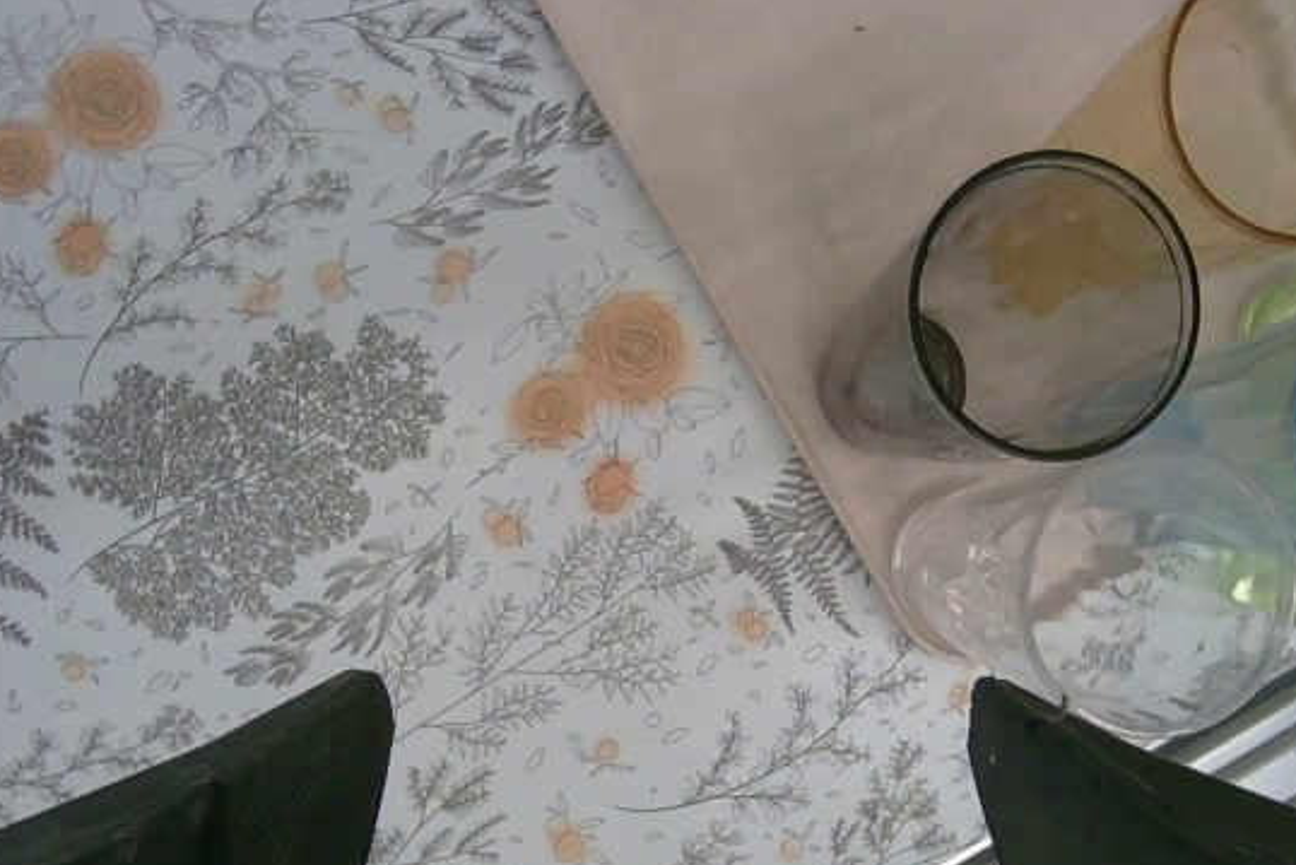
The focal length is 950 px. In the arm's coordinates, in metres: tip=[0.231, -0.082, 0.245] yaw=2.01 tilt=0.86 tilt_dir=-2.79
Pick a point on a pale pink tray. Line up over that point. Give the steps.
Pale pink tray: at (798, 128)
Going straight down, the gripper lands at: (620, 610)
Gap right in the image: about 0.071 m
Gap up in the image: about 0.196 m
Image right, in the arm's axes = (cos(yaw), sin(yaw)) = (cos(2.01), sin(2.01)) = (-0.425, 0.905)
Image up, in the arm's axes = (-sin(yaw), cos(yaw)) = (-0.905, -0.425)
Move = gap right * image right + gap up * image up = 0.071 * (-0.425, 0.905) + 0.196 * (-0.905, -0.425) = (-0.208, -0.019) m
Goal = tip + move = (0.231, -0.082) + (-0.208, -0.019) = (0.023, -0.101) m
Length of the move = sqrt((-0.208)^2 + (-0.019)^2) = 0.209 m
Lined up before the move (within 0.02 m)? 0.209 >= 0.02, so no
